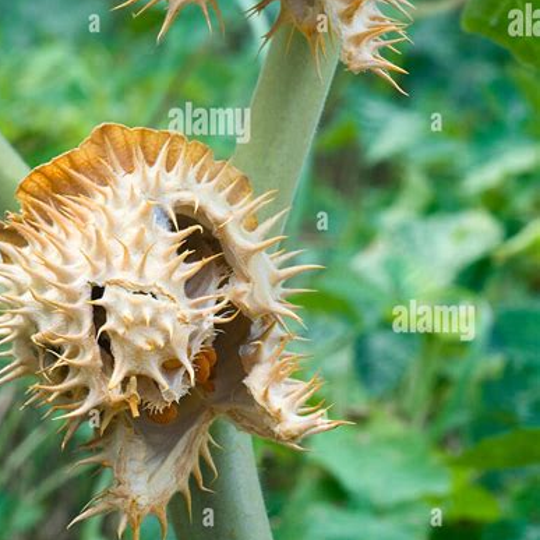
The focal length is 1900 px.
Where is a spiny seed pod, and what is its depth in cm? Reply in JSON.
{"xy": [147, 309], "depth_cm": 25.1}
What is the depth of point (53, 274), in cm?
25.5
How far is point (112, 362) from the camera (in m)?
0.26
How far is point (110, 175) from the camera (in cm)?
26.7
